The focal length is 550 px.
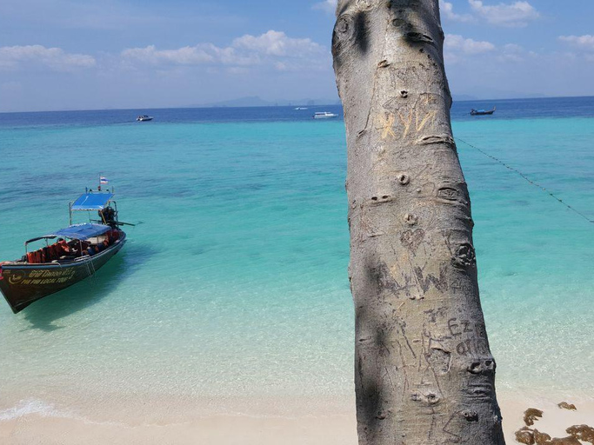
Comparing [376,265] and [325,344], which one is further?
[325,344]

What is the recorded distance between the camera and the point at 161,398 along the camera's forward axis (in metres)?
7.96

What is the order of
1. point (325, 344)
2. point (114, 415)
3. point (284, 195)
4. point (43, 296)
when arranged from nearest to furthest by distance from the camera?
point (114, 415) < point (325, 344) < point (43, 296) < point (284, 195)

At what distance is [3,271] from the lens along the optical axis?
33.9 feet

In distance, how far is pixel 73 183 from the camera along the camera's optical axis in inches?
1129

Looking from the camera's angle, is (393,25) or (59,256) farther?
(59,256)

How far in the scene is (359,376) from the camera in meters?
1.20

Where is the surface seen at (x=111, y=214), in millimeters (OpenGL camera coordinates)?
(-5548, 248, -16441)

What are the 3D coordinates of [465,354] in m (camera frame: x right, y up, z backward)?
(0.34, -0.27, -1.12)

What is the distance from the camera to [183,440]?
23.0 ft

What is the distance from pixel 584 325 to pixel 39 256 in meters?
11.0

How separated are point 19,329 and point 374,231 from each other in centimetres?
1097

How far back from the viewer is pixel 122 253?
15778 millimetres

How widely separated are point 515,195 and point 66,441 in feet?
62.5

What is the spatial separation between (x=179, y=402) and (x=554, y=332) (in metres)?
6.26

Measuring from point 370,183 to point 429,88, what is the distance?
0.26 m

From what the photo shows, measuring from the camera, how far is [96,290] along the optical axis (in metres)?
12.5

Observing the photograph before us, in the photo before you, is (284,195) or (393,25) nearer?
(393,25)

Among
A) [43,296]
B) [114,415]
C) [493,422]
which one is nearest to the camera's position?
[493,422]

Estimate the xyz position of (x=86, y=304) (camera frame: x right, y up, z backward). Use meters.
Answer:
(-4.48, -1.75, -11.67)

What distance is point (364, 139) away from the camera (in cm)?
126

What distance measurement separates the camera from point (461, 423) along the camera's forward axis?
1.08m

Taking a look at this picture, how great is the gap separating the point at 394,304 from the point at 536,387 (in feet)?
25.0
